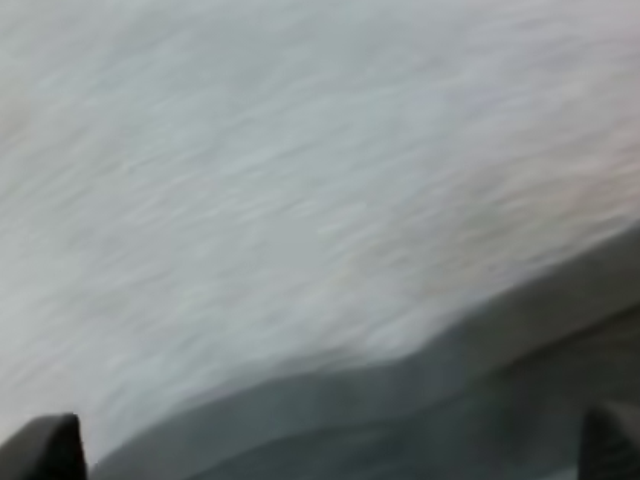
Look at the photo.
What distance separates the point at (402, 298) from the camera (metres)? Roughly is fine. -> 0.26
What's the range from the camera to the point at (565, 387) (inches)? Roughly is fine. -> 9
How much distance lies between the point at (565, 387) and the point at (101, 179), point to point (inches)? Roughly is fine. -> 7
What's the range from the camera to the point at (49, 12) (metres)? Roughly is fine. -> 0.33
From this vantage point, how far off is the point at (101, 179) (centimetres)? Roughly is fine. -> 31
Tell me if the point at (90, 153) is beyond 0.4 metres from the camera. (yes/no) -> No
